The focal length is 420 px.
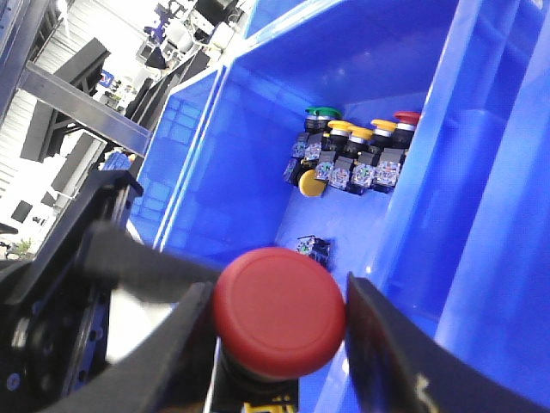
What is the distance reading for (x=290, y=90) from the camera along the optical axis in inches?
23.97

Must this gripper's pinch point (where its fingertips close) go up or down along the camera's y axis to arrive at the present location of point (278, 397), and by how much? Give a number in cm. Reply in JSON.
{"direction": "down", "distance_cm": 2.1}

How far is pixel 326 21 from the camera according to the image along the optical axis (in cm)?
40.7

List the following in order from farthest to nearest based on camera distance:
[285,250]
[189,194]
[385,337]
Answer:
[189,194] > [285,250] > [385,337]

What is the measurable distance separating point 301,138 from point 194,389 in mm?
529

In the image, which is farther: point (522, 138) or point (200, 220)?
point (200, 220)

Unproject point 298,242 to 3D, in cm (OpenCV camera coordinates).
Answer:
(2.5, 5.5, 51.6)

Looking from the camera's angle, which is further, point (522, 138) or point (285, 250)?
point (522, 138)

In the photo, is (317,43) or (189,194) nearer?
(317,43)

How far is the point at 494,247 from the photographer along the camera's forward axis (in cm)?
14.5

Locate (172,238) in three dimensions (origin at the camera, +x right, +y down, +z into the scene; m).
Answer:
(-0.142, 0.055, 0.563)

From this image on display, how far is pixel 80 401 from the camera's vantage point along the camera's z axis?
2.58 inches

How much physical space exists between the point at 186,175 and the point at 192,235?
0.271 feet

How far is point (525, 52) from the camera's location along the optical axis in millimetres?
210

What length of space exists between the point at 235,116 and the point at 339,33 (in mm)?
210

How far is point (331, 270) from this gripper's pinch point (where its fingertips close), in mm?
368

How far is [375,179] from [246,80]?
9.92 inches

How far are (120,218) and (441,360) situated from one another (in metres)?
0.15

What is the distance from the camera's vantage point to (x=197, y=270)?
0.18 metres

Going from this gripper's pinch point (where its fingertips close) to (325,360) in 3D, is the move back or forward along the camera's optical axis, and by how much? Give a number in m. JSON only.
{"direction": "back", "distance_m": 0.018}

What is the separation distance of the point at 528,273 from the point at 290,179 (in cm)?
45.7

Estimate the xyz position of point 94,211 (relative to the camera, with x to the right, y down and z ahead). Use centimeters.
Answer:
(-7.8, 0.6, 17.9)

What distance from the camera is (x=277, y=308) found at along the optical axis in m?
0.10

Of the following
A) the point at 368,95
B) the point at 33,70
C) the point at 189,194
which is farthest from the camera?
the point at 33,70

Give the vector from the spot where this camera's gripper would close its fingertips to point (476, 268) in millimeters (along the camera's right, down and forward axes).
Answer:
(68, -7, 31)

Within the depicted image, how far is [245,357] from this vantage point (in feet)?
0.32

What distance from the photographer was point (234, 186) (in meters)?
0.59
